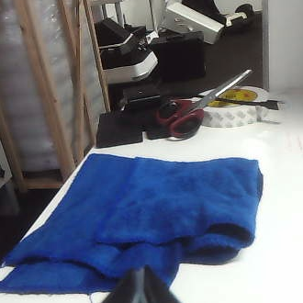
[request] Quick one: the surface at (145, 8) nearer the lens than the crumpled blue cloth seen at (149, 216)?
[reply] no
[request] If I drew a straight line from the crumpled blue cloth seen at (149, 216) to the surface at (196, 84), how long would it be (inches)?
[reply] approx. 135.3 inches
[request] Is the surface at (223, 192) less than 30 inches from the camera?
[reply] yes
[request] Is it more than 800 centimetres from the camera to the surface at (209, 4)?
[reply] no
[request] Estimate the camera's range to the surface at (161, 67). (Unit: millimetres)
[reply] approx. 4110 millimetres
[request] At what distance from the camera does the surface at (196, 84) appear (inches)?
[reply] approx. 147.3 inches
